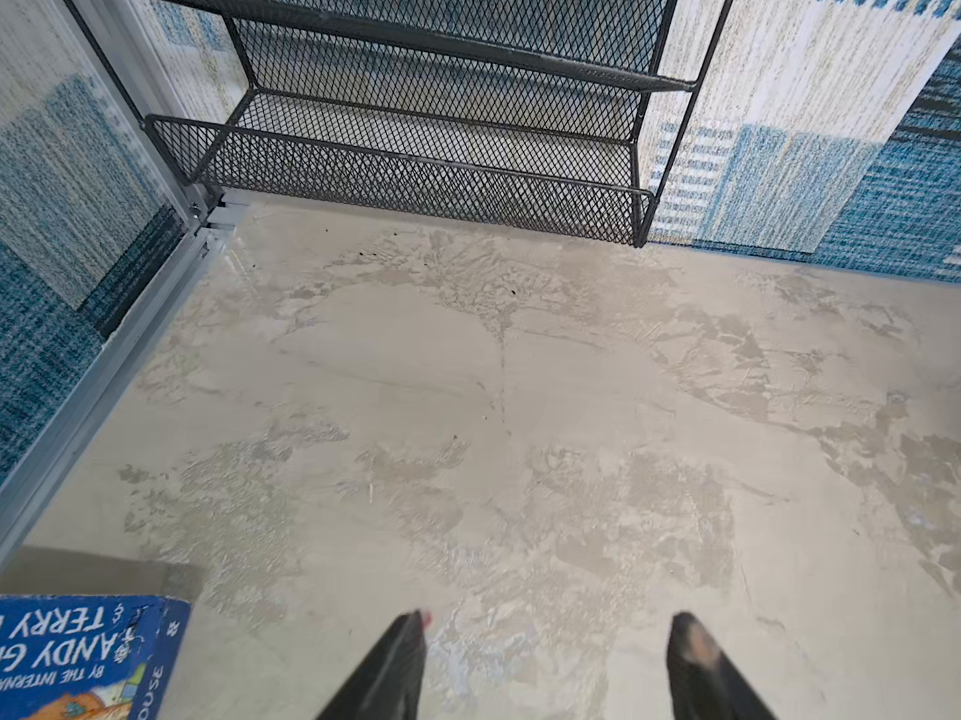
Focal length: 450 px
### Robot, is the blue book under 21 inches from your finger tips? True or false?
True

